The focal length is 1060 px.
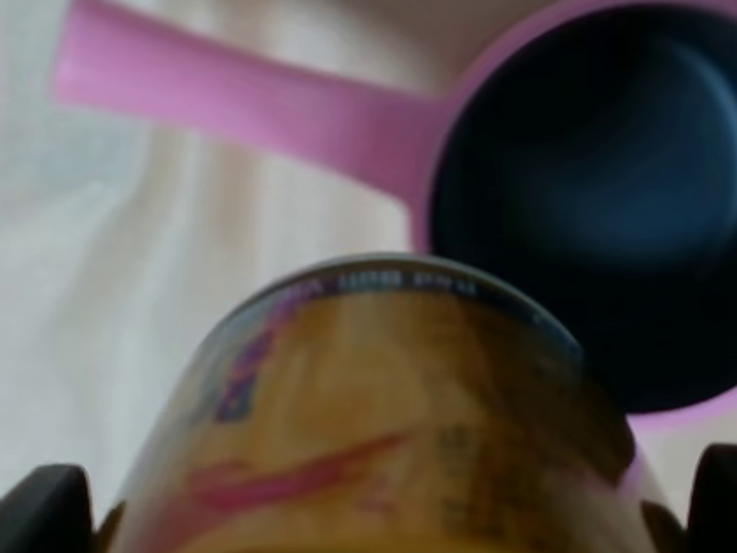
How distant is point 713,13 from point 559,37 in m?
0.05

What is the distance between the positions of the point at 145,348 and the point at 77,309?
2.0 centimetres

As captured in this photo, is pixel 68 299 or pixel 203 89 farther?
pixel 68 299

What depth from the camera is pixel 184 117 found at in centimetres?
20.3

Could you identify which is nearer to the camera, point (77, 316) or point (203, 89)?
point (203, 89)

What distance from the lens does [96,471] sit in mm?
287

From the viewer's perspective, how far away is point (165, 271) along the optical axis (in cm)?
27.2

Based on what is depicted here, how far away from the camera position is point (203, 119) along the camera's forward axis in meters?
0.20

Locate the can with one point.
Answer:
[371, 430]

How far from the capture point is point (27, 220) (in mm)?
270

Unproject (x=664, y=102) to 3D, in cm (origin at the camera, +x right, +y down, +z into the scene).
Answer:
(6.9, -4.1, 25.2)

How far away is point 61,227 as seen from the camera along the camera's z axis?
0.888ft

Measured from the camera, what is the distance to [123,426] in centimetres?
28.4

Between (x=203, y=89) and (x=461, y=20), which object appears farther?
(x=461, y=20)

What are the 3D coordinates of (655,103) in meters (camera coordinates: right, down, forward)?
(0.067, -0.041, 0.252)

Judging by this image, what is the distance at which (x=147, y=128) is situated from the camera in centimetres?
26.3

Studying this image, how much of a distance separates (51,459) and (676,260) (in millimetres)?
171

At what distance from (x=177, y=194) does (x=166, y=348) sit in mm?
41
